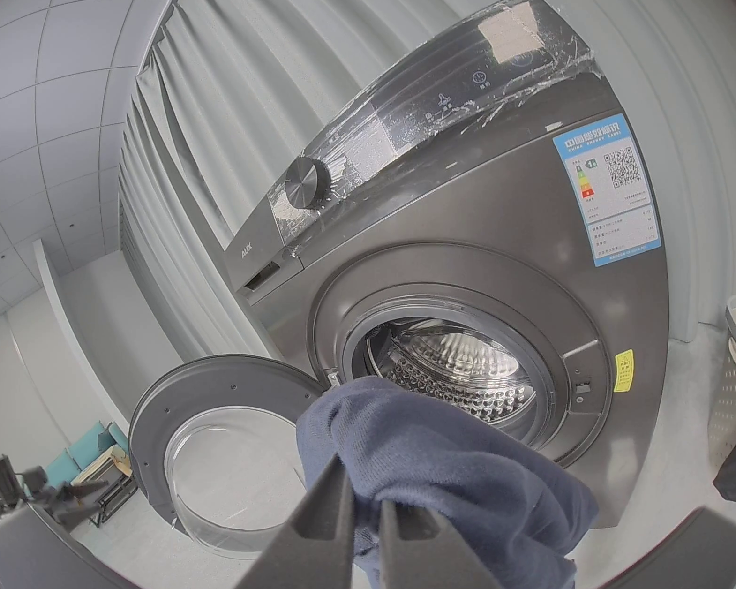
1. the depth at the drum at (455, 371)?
Approximately 60.5 cm.
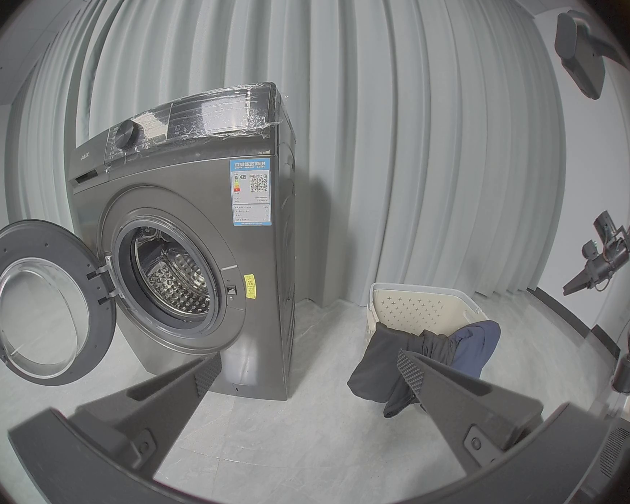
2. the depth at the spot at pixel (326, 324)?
Approximately 93.0 cm.
